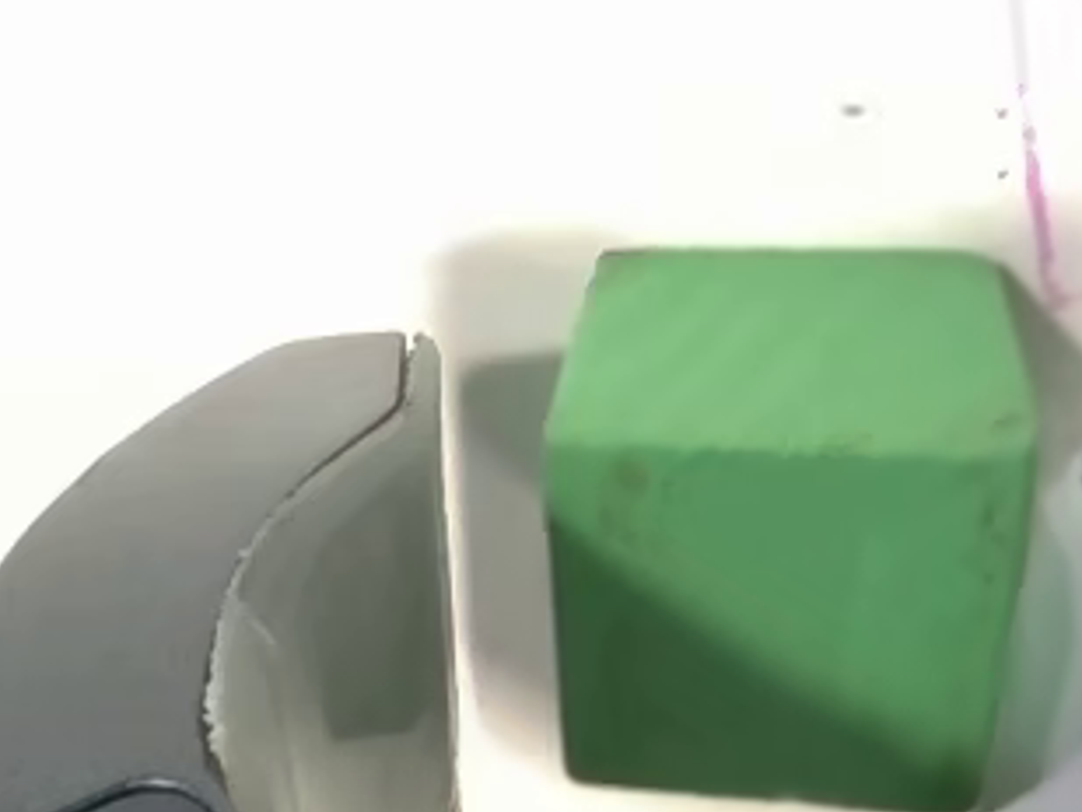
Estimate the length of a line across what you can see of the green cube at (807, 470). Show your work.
Physical size ≈ 5.3 cm
Edges: (779, 794), (827, 251)
Size in the image = √((827 − 779)² + (794 − 251)²) = 545 px
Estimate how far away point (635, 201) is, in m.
0.14
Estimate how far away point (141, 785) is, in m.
0.07
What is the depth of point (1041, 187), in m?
0.13
